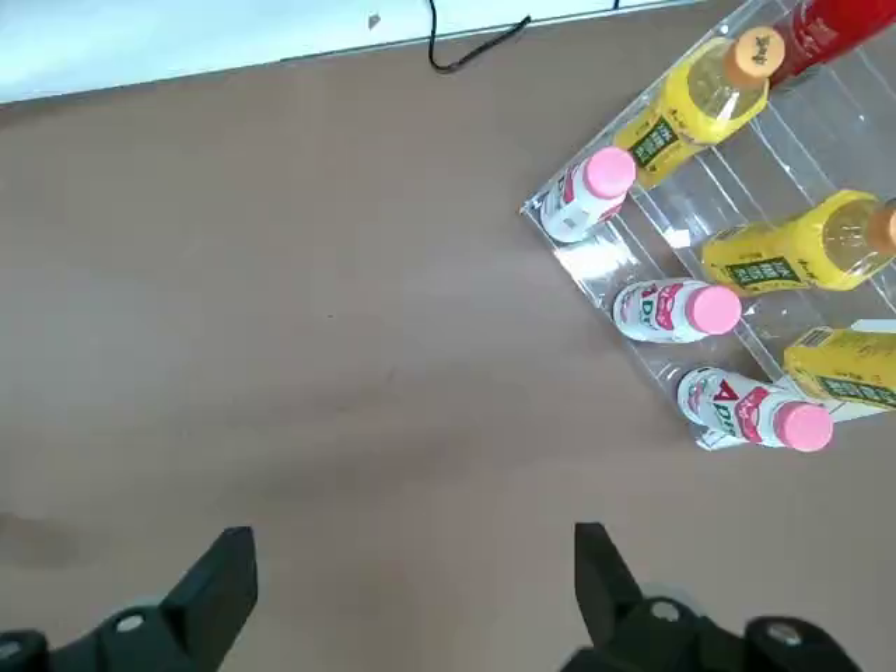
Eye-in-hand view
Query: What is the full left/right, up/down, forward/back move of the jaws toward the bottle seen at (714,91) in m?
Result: 0.180 to the right; 0.192 up; 0.219 forward
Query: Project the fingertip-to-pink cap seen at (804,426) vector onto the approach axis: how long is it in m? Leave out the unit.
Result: 0.271
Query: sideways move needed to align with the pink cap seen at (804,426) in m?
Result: 0.291 to the right
